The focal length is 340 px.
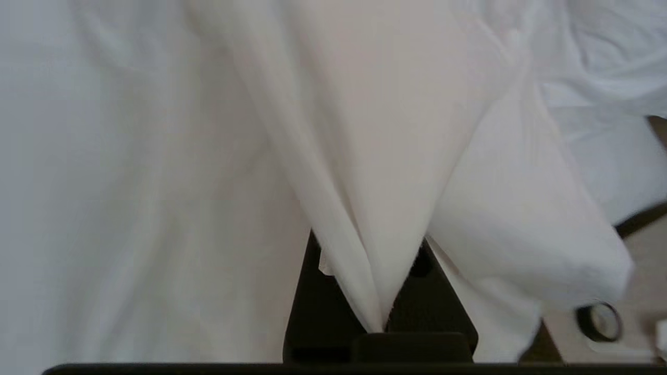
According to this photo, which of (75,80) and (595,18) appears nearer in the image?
(75,80)

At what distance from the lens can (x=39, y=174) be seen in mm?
209

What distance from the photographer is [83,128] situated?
22.6 cm

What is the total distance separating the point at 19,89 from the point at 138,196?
0.365 feet

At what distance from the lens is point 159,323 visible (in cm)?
20.3

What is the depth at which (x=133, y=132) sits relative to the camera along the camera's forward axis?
0.225 meters

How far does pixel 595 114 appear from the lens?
409 millimetres

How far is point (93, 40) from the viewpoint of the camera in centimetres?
24.5

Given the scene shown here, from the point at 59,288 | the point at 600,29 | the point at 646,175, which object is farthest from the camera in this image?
the point at 646,175

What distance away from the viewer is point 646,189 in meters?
0.473

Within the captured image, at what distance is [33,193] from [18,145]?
3.5cm

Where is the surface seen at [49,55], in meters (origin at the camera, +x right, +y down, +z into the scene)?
(-0.202, -0.095, 0.237)

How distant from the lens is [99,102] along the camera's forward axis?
0.234 metres

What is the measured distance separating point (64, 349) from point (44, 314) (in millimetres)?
23

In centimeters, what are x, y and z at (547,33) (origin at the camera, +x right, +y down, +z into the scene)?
(25.2, -18.5, 39.7)

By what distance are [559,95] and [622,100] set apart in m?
0.072

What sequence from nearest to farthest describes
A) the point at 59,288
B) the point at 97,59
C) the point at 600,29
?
the point at 59,288, the point at 97,59, the point at 600,29

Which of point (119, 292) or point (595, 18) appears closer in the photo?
point (119, 292)

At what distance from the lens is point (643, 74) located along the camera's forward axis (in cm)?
37.4

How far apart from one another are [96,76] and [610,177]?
22.93 inches

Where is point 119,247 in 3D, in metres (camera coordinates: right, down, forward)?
(-0.135, 0.036, 0.211)

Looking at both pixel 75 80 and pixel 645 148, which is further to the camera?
pixel 645 148
